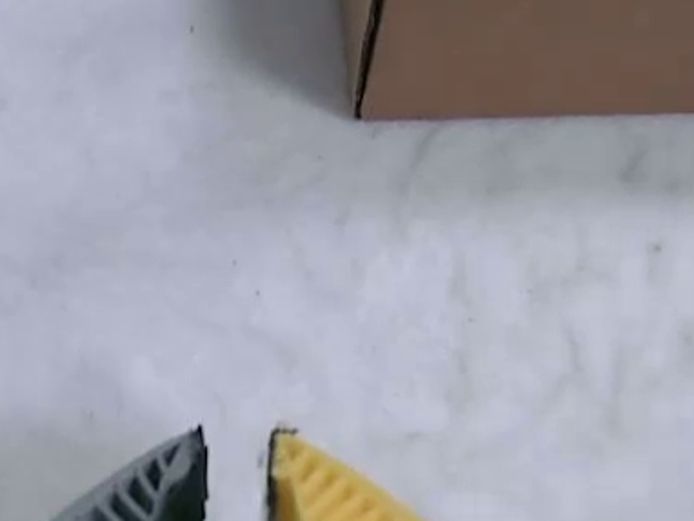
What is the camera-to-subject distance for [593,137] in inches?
9.95

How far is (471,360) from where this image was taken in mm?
222

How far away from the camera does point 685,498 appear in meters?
0.22

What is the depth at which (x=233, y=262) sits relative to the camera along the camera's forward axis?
0.732 feet

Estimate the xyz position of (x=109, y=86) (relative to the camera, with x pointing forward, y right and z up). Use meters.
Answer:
(0.237, -0.069, 0.051)

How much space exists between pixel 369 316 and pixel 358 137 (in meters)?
0.05

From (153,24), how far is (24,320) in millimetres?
99

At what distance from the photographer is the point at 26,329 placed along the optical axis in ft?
0.68

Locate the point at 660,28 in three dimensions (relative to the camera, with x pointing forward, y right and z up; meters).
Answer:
(0.220, 0.078, 0.058)

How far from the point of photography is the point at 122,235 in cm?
22.1

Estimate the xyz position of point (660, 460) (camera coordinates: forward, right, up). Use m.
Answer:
(0.219, 0.079, -0.051)

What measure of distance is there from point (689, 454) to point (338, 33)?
0.15 m

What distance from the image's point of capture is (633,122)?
25.7cm

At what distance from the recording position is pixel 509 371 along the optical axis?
222 millimetres

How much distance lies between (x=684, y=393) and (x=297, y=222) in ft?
0.36

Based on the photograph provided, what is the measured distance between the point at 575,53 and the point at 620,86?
2.4cm

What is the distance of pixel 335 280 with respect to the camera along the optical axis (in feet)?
0.74

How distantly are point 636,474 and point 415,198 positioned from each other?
0.09 meters
